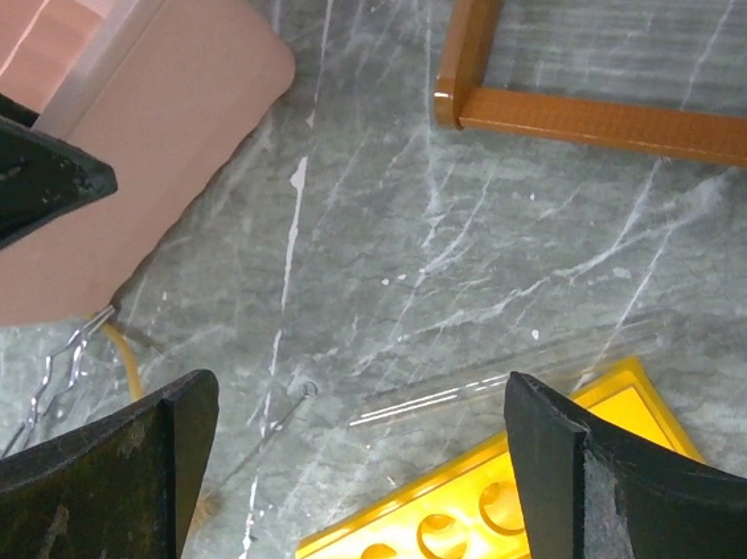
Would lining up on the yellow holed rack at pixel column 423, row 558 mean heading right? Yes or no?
Yes

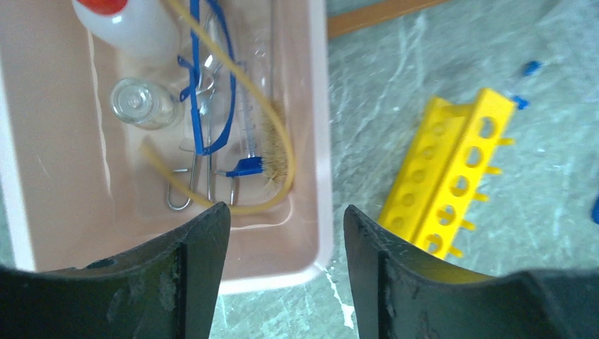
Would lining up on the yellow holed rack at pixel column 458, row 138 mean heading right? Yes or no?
Yes

